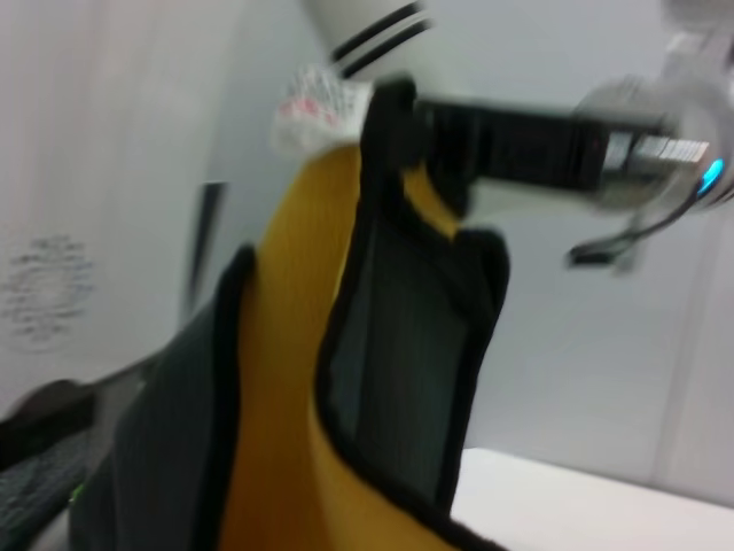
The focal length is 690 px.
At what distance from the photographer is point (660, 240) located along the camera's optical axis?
672mm

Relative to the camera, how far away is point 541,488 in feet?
2.309

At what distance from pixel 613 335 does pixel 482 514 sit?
0.221 metres

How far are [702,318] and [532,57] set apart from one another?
298 mm

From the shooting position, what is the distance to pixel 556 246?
2.293 ft

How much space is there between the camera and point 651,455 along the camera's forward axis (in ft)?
2.353

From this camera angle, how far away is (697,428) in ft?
2.291

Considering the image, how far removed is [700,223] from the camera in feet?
2.152

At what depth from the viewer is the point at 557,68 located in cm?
66.3

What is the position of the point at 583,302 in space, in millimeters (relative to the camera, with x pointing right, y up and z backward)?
(211, -25, -705)

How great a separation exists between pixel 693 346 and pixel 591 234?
0.146 meters

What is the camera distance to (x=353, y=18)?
504 millimetres

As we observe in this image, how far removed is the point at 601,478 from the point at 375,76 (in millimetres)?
484

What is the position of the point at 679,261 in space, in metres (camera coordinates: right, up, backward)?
(0.291, 0.016, -0.669)

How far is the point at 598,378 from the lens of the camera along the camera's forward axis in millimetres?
716

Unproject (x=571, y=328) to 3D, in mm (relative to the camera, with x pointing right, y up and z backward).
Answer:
(202, -53, -714)

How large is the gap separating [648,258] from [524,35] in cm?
24.5

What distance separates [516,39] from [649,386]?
366 mm
